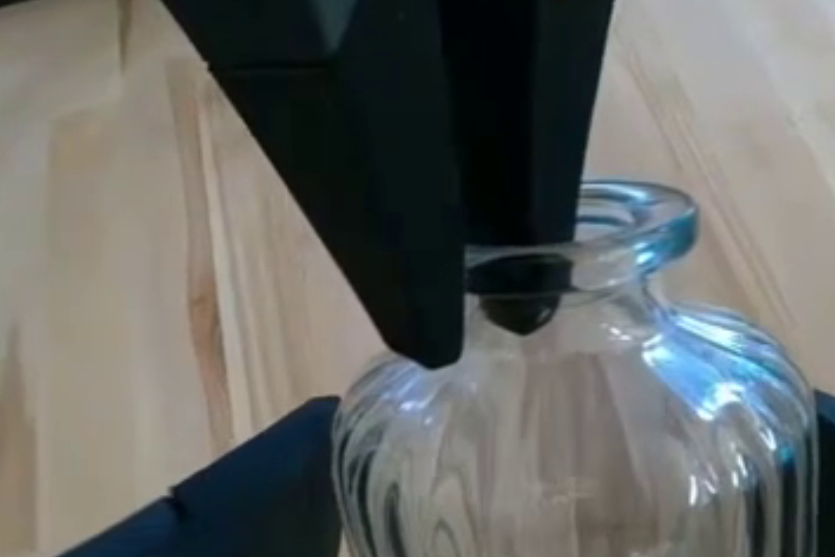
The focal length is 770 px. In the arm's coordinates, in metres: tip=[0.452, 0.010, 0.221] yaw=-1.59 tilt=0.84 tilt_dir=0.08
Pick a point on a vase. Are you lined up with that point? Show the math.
Vase: at (571, 461)
Spot straight below the gripper: (566, 426)
Error right in the image ≈ 0.001 m
Error up in the image ≈ -0.011 m
Image right, in the arm's axes = (cos(yaw), sin(yaw)) = (cos(-1.59), sin(-1.59)) = (-0.019, -1.000)
Image up, in the arm's axes = (-sin(yaw), cos(yaw)) = (1.000, -0.019)
Move = error right × image right + error up × image up = 0.001 × (-0.019, -1.000) + (-0.011) × (1.000, -0.019) = (-0.011, -0.001) m
Target = tip + move = (0.452, 0.010) + (-0.011, -0.001) = (0.441, 0.009) m
Length of the move = √((-0.011)² + (-0.001)²) = 0.011 m
Lined up (within 0.02 m)? 0.011 < 0.02, so yes
